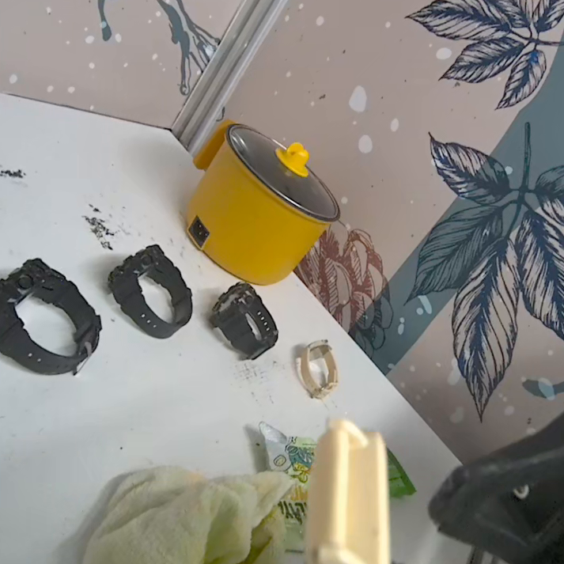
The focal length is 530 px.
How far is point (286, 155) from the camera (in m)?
0.656
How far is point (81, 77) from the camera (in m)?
0.718
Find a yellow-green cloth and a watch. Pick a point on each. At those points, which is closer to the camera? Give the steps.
Yellow-green cloth: at (183, 547), depth ≈ 29.8 cm
Watch: at (35, 281), depth ≈ 38.0 cm
Depths: 29.8 < 38.0
Closer: yellow-green cloth
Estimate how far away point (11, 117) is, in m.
0.594
